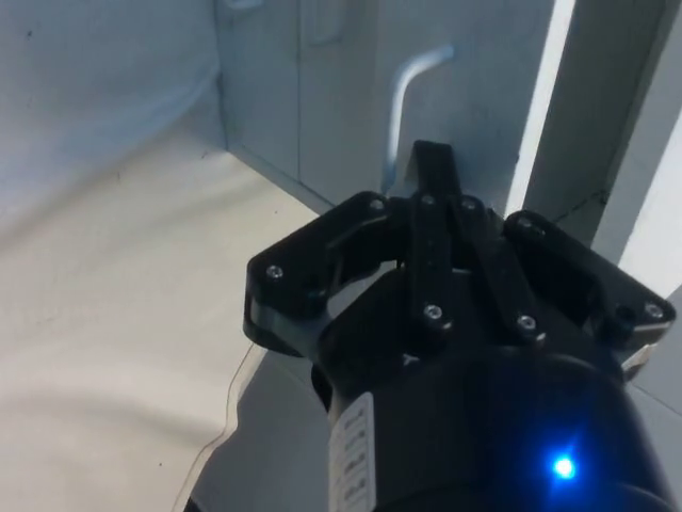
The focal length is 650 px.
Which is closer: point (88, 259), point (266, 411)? Point (88, 259) is nearer the lens.
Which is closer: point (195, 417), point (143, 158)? Point (143, 158) is nearer the lens.
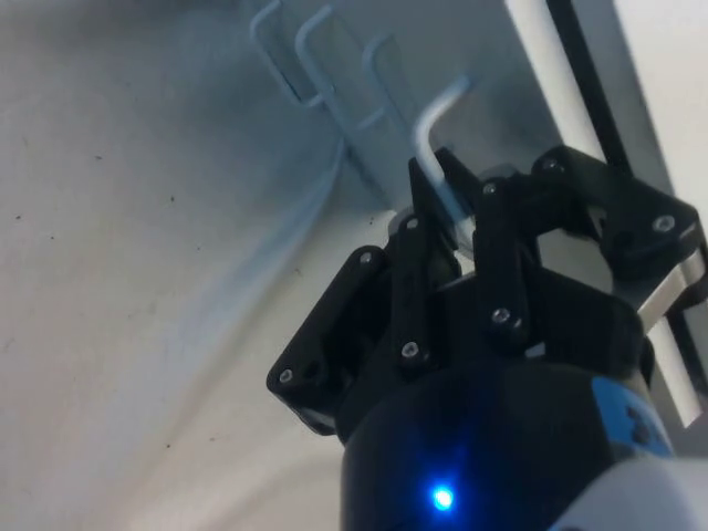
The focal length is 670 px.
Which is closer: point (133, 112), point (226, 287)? Point (133, 112) is nearer the lens.
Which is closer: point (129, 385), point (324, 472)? Point (129, 385) is nearer the lens.
